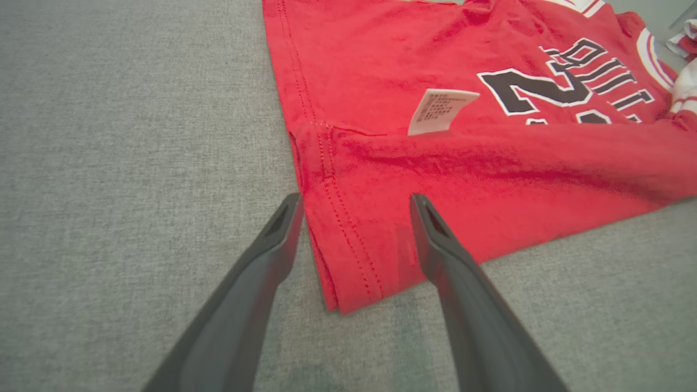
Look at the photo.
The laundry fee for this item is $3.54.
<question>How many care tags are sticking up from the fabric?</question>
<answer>One</answer>
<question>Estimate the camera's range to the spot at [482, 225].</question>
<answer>132 mm</answer>
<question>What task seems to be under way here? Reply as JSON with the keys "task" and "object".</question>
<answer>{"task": "folding or spreading out", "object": "red jersey"}</answer>
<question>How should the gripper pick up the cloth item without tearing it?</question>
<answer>Pinch the edge gently and lift slowly</answer>
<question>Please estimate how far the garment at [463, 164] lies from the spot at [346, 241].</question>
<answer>76 mm</answer>
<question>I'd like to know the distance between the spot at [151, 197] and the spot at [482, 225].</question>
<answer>156 mm</answer>
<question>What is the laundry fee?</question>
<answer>$3.54</answer>
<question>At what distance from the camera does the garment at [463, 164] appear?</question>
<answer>141 mm</answer>
